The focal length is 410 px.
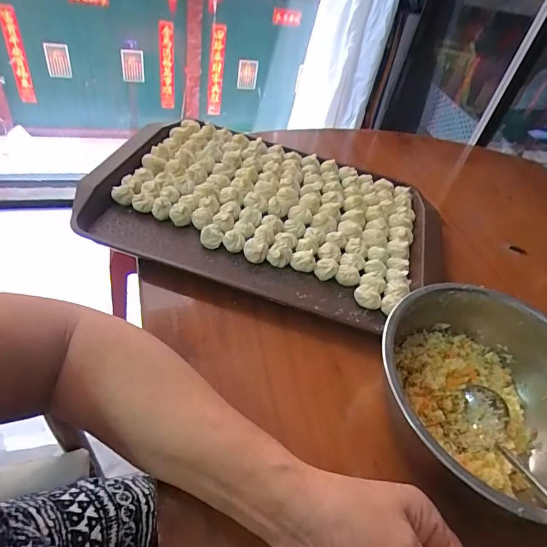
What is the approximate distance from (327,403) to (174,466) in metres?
0.136

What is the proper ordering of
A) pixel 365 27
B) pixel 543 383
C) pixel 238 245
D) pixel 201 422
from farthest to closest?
pixel 365 27 → pixel 238 245 → pixel 543 383 → pixel 201 422

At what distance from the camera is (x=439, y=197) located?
3.154ft

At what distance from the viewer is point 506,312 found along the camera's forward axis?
0.377 m

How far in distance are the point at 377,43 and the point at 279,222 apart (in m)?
1.161

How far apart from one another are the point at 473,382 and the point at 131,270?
0.770 m

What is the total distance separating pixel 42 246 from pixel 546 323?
1.888 metres

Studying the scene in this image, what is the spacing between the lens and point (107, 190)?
1.615ft

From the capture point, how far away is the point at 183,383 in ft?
0.950

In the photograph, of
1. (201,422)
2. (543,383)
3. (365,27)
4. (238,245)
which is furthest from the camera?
(365,27)

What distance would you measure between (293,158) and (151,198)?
220 millimetres

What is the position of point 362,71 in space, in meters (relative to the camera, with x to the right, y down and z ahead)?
(0.290, -0.663, 1.348)

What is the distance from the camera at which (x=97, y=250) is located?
1.773m

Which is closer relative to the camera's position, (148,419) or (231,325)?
(148,419)

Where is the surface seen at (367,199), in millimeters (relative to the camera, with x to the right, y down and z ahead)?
(126, -100, 556)

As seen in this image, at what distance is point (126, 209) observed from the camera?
0.487m

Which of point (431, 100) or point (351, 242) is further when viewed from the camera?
point (431, 100)

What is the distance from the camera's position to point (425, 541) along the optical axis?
237mm

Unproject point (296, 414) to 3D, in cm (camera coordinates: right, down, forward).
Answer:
(2.2, 13.1, 38.1)

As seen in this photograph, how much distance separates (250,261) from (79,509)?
372 millimetres

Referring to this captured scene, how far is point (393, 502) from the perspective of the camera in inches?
9.25

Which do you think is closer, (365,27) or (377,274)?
(377,274)

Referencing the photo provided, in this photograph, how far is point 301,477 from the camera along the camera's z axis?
0.790 feet
